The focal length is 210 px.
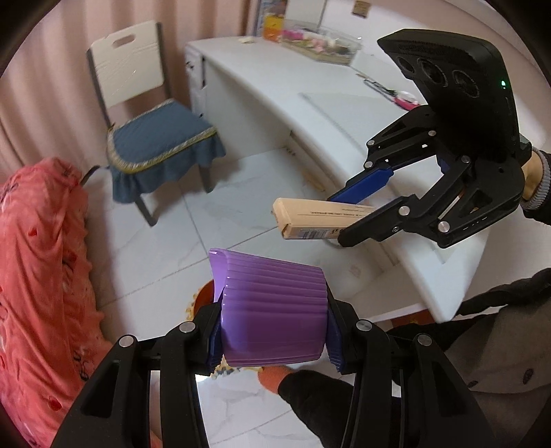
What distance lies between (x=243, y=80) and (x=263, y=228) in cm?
71.0

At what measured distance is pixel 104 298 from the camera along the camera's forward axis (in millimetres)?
732

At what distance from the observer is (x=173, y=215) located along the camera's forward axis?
99.4 centimetres

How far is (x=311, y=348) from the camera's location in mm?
87

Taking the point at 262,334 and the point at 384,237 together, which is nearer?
the point at 262,334

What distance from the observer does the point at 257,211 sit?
1.066 m

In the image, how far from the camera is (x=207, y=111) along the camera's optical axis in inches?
32.60

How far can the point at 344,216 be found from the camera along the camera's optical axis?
0.447ft

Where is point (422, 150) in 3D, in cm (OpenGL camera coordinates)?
(11.3, 6.5, -12.1)

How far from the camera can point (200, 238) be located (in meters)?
0.959

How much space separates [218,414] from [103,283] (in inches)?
31.28

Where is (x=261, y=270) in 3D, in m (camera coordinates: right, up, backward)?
(-0.005, -0.016, -0.100)

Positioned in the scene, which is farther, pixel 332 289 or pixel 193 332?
pixel 332 289

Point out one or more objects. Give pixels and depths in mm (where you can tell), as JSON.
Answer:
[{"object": "white desk", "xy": [310, 113], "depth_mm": 344}, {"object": "bin", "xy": [205, 296]}, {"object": "ribbed purple cup", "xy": [272, 310], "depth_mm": 87}]

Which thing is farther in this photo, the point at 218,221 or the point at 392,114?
the point at 218,221

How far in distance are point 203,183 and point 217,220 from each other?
0.711 feet

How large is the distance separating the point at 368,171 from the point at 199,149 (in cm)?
78.7

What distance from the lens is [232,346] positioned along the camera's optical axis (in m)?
0.080
